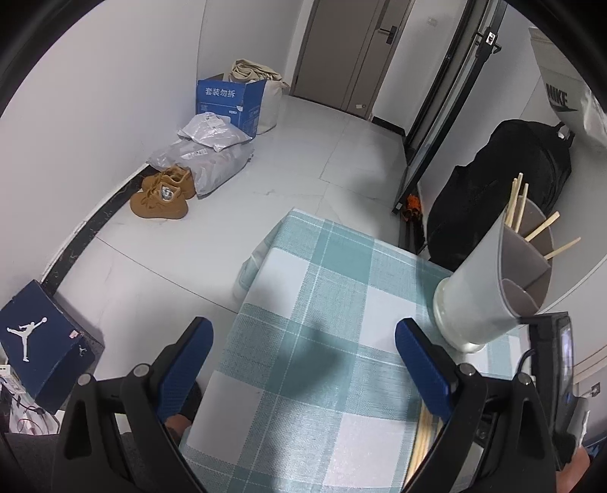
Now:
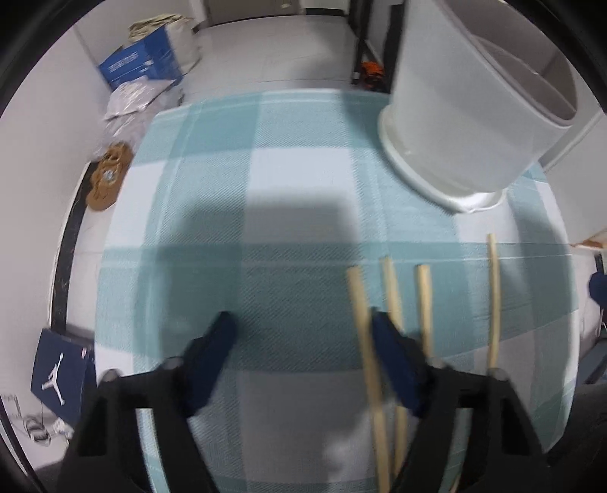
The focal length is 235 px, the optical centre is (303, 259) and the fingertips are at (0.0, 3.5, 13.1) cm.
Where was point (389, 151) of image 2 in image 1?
[435, 310]
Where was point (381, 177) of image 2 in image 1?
[428, 325]
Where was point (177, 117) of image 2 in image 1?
[313, 225]
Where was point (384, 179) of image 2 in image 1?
[429, 326]
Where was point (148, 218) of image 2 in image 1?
[296, 302]
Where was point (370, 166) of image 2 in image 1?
[424, 317]
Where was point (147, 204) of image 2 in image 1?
[293, 289]
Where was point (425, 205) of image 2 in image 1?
[444, 345]
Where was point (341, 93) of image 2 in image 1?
[416, 259]
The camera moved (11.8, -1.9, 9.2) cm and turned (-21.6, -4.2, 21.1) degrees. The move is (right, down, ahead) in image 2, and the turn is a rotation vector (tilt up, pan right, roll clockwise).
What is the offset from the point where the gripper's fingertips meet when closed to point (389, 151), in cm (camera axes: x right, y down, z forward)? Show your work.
In image 1: (435, 310)
Lens distortion: too large to triangulate
Estimated depth ≈ 13.7 cm
Right of the camera ≈ 5.8 cm
Down from the camera ≈ -7.2 cm
From the fingertips = (right, down, depth) - fingertips = (5.8, -7.2, 13.7) - (0.0, 3.5, 13.1) = (5.8, -10.7, 0.6) cm
Between the fingers? no
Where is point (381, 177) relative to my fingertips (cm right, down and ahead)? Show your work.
In image 1: (428, 325)
Lens distortion: too large to triangulate
Estimated depth ≈ 14.7 cm
Right of the camera ≈ 5.3 cm
Down from the camera ≈ -5.6 cm
From the fingertips = (right, down, depth) - fingertips = (5.3, -5.6, 14.7) - (0.0, 3.5, 13.1) = (5.3, -9.1, 1.6) cm
Between the fingers? no
